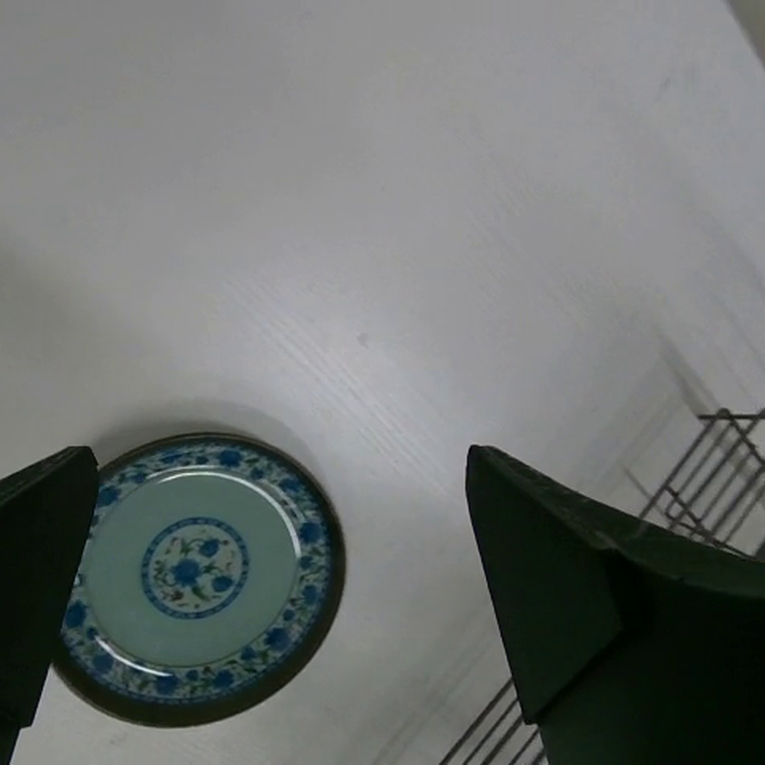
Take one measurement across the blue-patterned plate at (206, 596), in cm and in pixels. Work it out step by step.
True size ~ 14.8 cm
Edges: (171, 725), (245, 440)
Size in pixels = sqrt((245 - 171)**2 + (725 - 440)**2) = 294 px
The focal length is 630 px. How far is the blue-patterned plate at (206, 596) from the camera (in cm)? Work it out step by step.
Distance = focal length * true size / size in pixels = 630 * 14.8 / 294 = 31.7 cm
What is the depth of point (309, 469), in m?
0.324
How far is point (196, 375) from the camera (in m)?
0.298
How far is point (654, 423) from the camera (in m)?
0.395
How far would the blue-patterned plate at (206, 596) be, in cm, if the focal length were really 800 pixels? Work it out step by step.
Distance = focal length * true size / size in pixels = 800 * 14.8 / 294 = 40.3 cm
